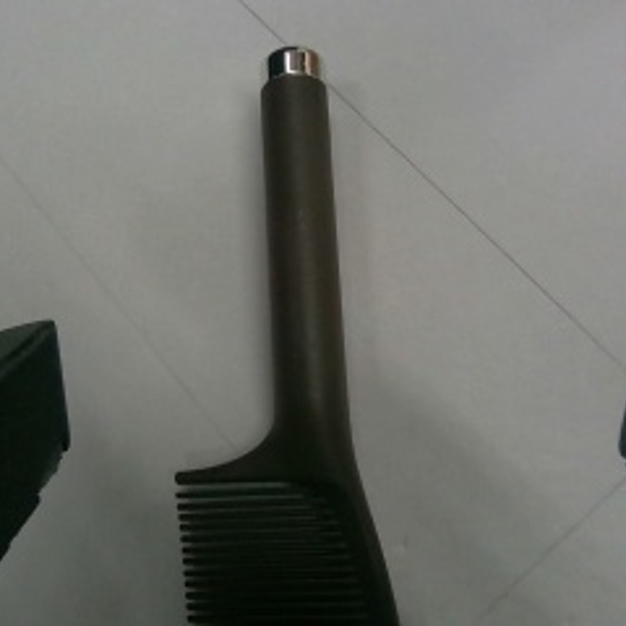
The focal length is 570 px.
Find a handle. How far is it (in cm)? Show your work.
Position in the image: (306, 319)
Edge pixels: (295, 47), (312, 433)
Size in pixels = √((312 - 295)² + (433 - 47)²) = 386 px
Actual size ≈ 10.3 cm
Distance from the camera = focal length × actual size / size in pixels = 570 × 10.3 / 386 = 15.2 cm
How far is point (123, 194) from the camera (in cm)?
17.1
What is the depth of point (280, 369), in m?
0.146
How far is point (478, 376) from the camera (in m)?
0.153
